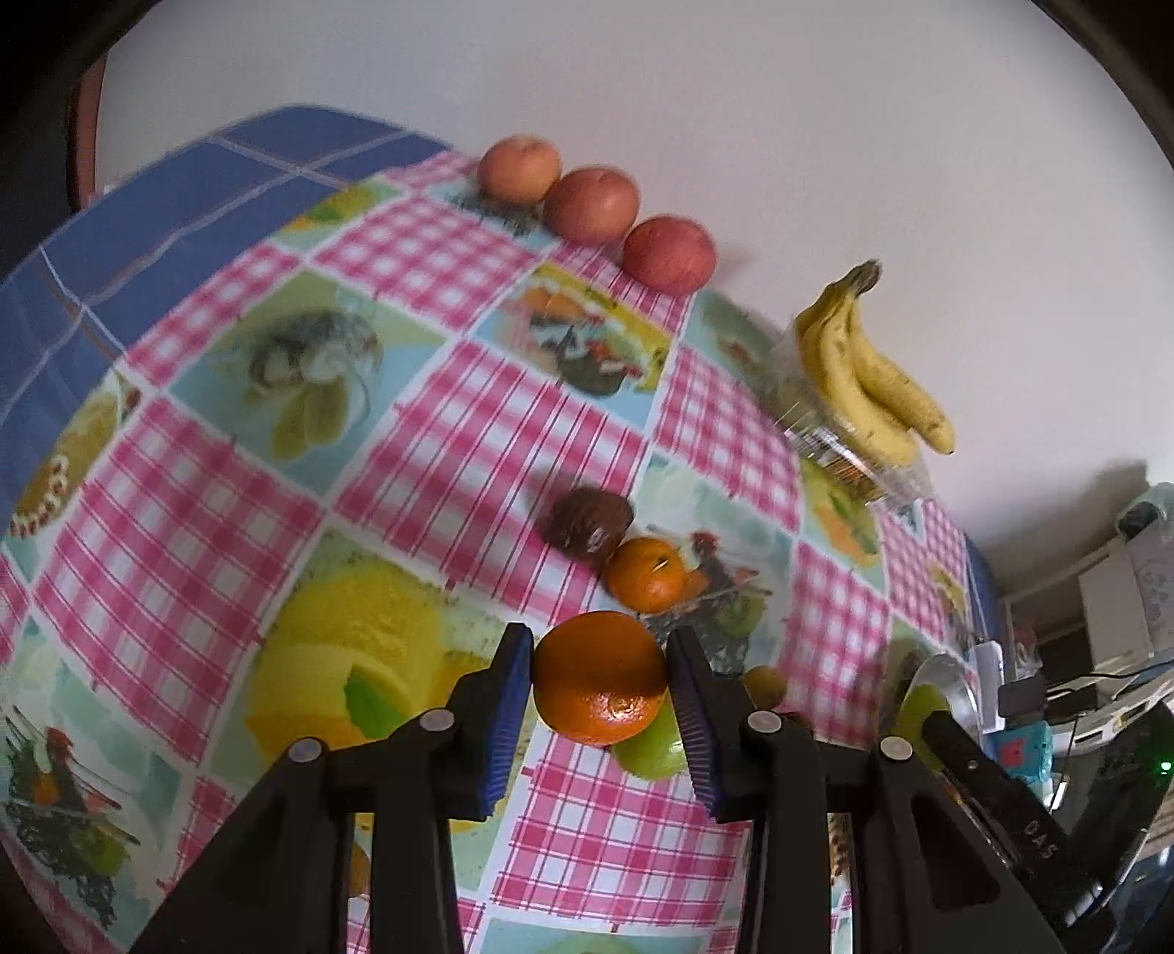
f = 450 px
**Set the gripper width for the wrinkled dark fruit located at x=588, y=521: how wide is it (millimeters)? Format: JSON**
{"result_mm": 33}

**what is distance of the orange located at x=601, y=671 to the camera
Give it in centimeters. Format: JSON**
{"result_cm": 10.8}

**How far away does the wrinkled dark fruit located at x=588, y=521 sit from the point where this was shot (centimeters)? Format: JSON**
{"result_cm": 18.8}

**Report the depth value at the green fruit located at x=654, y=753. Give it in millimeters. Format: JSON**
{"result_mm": 154}

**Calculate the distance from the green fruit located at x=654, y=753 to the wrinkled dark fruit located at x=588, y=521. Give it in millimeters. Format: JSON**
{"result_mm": 98}

